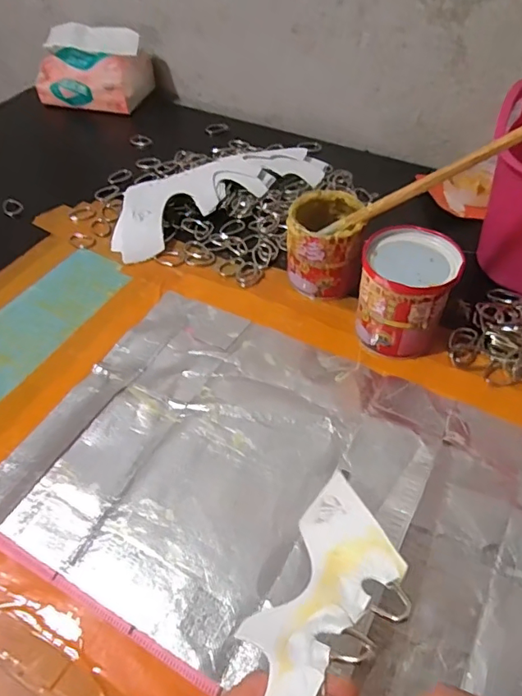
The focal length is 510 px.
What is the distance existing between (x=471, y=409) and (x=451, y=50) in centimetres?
36.9

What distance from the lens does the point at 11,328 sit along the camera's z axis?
0.43 meters

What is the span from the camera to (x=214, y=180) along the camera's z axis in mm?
519

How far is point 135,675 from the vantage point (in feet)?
0.88

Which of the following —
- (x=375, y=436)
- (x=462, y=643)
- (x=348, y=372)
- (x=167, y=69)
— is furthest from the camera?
(x=167, y=69)

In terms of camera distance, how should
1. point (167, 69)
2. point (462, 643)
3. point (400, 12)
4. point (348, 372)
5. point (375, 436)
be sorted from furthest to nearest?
point (167, 69)
point (400, 12)
point (348, 372)
point (375, 436)
point (462, 643)

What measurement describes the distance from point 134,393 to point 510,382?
0.28 metres

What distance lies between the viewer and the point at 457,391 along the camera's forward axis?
0.38 meters

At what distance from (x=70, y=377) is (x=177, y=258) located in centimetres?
15.4

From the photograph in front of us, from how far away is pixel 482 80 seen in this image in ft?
1.66

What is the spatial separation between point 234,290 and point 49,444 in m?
0.20

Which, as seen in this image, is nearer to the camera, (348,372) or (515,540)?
(515,540)

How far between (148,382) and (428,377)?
213mm

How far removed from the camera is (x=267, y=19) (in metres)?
0.58

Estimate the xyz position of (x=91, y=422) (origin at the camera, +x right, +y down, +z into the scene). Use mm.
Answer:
(-120, 53, 362)

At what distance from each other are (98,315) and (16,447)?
0.13m

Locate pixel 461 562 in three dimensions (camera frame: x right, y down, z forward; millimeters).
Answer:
(119, 128, 304)

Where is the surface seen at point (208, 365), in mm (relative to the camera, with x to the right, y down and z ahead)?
(-41, 14, 399)

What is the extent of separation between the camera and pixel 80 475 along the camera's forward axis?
33.9 centimetres

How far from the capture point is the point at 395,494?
32.8 centimetres

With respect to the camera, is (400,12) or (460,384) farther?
(400,12)

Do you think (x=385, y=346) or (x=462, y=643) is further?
(x=385, y=346)

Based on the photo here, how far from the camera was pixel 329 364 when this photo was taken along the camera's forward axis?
1.311 feet
